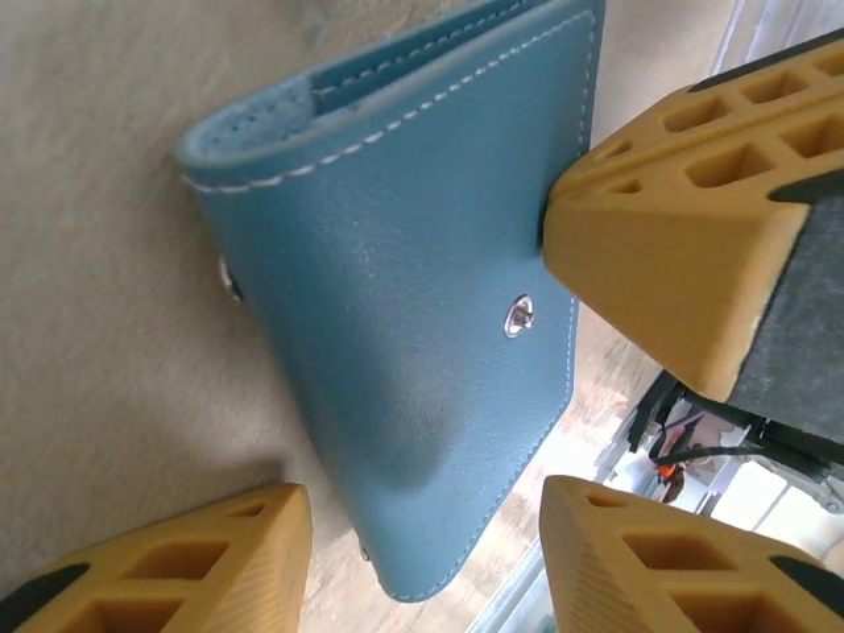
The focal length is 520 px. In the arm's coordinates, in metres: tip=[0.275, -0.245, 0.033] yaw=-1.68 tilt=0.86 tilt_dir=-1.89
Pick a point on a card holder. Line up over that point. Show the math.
Card holder: at (373, 187)
Spot straight below the gripper: (407, 490)
Gap right in the image ≈ -0.004 m
Gap up in the image ≈ 0.060 m
Image right, in the arm's axes = (cos(yaw), sin(yaw)) = (cos(-1.68), sin(-1.68)) = (-0.109, -0.994)
Image up, in the arm's axes = (-sin(yaw), cos(yaw)) = (0.994, -0.109)
Move = gap right · image right + gap up · image up = -0.004 · (-0.109, -0.994) + 0.060 · (0.994, -0.109) = (0.060, -0.003) m
Target = tip + move = (0.275, -0.245) + (0.060, -0.003) = (0.335, -0.248) m
Length of the move = √(0.060² + (-0.003)²) = 0.060 m
Lined up to begin with (within 0.02 m)? 0.060 ≥ 0.02, so no
